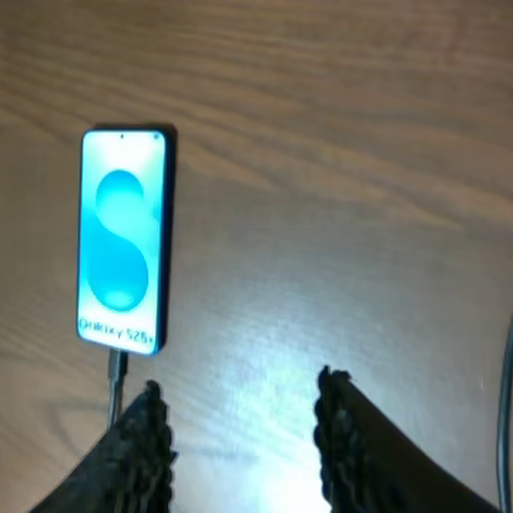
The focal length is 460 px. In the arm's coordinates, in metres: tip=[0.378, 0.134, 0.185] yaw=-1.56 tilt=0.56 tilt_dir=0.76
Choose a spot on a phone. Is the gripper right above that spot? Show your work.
Phone: pixel (126, 151)
Going straight down, the gripper lands at: (359, 307)
Error right in the image ≈ -0.157 m
Error up in the image ≈ 0.100 m
Image right, in the arm's axes = (cos(yaw), sin(yaw)) = (cos(-1.56), sin(-1.56)) = (0.011, -1.000)
Image up, in the arm's axes = (-sin(yaw), cos(yaw)) = (1.000, 0.011)
Move = error right × image right + error up × image up = -0.157 × (0.011, -1.000) + 0.100 × (1.000, 0.011) = (0.098, 0.158) m
Target = tip + move = (0.378, 0.134) + (0.098, 0.158) = (0.476, 0.292) m
Length of the move = √(0.098² + 0.158²) = 0.186 m
Lined up (within 0.02 m)? 0.186 ≥ 0.02, so no
